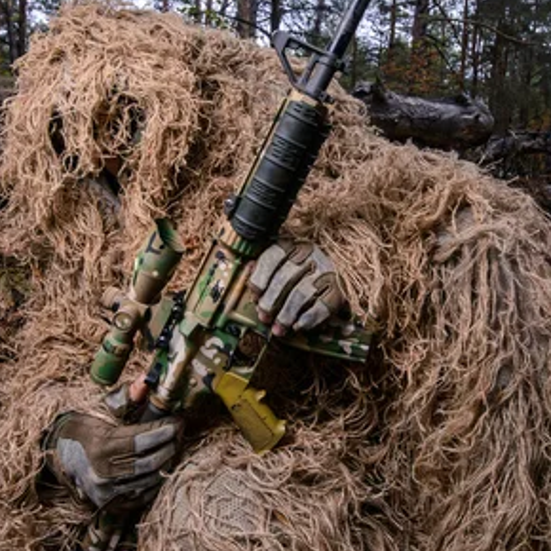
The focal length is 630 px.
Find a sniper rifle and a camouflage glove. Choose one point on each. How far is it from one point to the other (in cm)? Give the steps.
Sniper rifle: pixel (270, 189), depth ≈ 68.8 cm
Camouflage glove: pixel (111, 458), depth ≈ 70.9 cm
Difference across the image ≈ 35.3 cm
Depth difference = 70.9 - 68.8 = 2.1 cm
Distance = √(difference across the image² + depth difference²) = √(35.3² + 2.1²) = 35.4 cm
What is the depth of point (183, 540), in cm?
65.2
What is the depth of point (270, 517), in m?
0.655
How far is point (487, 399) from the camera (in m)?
0.638
